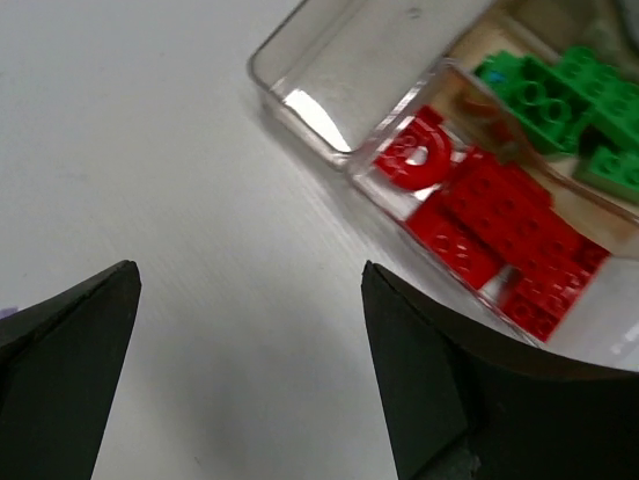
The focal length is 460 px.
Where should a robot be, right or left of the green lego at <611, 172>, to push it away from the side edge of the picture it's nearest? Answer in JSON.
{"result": "right"}
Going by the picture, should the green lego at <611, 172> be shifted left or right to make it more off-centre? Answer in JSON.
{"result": "right"}
